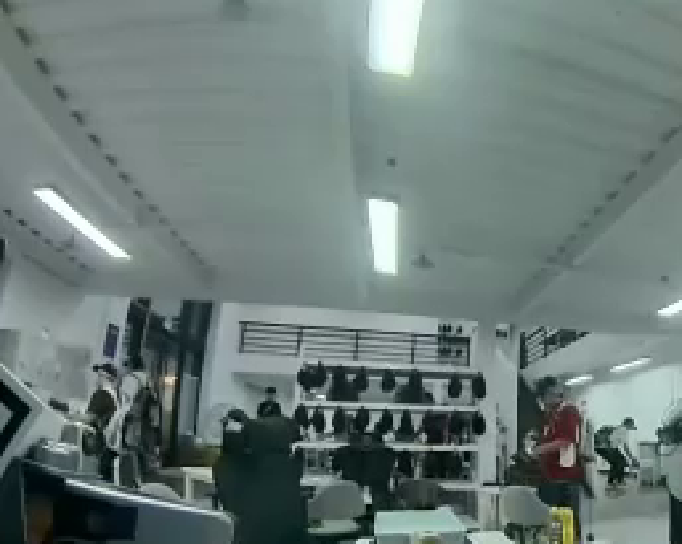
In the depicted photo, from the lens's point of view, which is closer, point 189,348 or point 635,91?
point 635,91

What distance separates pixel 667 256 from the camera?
2914 millimetres

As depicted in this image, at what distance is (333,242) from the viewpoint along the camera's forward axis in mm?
4081

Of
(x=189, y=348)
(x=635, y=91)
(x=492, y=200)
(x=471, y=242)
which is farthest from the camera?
(x=189, y=348)

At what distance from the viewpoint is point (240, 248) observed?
14.554 feet

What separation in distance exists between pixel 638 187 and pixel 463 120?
1.257 m

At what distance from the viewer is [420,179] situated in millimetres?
2993

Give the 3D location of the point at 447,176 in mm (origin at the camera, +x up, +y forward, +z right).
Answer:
(704, 2910, 712)

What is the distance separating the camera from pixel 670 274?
3.176 meters

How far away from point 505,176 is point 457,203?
49.8cm

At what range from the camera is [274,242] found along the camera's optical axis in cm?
425.2

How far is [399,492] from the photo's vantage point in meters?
3.437

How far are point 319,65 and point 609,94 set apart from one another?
1.548 meters

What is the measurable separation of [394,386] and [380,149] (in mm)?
2296

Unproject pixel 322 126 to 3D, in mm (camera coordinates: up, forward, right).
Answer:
(905, 2708, -149)

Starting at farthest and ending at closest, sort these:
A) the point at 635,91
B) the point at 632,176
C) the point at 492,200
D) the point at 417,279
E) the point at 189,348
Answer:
1. the point at 189,348
2. the point at 417,279
3. the point at 492,200
4. the point at 632,176
5. the point at 635,91

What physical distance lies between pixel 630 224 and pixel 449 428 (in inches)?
102.29

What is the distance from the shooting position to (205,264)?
494.0cm

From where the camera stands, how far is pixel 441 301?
4.924 m

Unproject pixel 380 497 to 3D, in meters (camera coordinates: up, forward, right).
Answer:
(-2.023, 3.409, 0.224)

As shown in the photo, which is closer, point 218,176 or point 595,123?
point 595,123

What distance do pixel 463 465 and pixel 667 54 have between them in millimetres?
3847

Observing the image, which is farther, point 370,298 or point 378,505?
point 370,298
